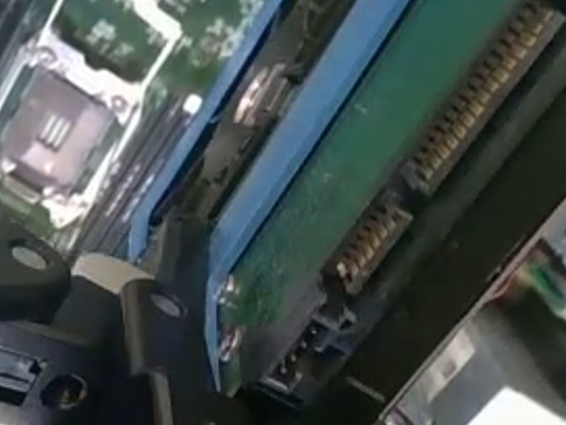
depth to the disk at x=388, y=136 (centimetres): 12
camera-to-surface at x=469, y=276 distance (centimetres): 11
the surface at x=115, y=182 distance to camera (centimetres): 50
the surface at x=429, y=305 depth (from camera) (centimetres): 11
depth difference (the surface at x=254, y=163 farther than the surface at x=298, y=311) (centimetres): 4
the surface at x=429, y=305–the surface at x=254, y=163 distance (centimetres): 5
